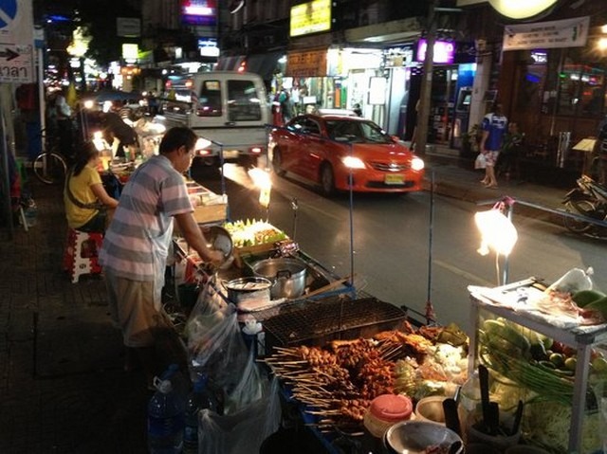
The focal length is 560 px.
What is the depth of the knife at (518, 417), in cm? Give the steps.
Opposite edges: (520, 400), (515, 434)
True size across the view ≈ 16.0 cm
Size in pixels = √((520 − 515)² + (434 − 400)²) = 34 px
Depth = focal length × true size / size in pixels = 560 × 16.0 / 34 = 263.5 cm
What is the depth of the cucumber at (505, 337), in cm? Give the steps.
Opposite edges: (483, 322), (529, 352)
True size across the view ≈ 27.5 cm
Size in pixels = √((529 − 483)² + (352 − 322)²) = 55 px
Depth = focal length × true size / size in pixels = 560 × 27.5 / 55 = 280.0 cm
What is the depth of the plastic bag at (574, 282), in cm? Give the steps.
Opposite edges: (549, 286), (593, 283)
True size across the view ≈ 23.6 cm
Size in pixels = √((593 − 549)² + (286 − 283)²) = 44 px
Depth = focal length × true size / size in pixels = 560 × 23.6 / 44 = 300.4 cm
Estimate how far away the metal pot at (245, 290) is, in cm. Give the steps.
Opposite edges: (226, 291), (271, 286)
True size across the view ≈ 34.5 cm
Size in pixels = √((271 − 226)² + (291 − 286)²) = 45 px
Depth = focal length × true size / size in pixels = 560 × 34.5 / 45 = 429.3 cm
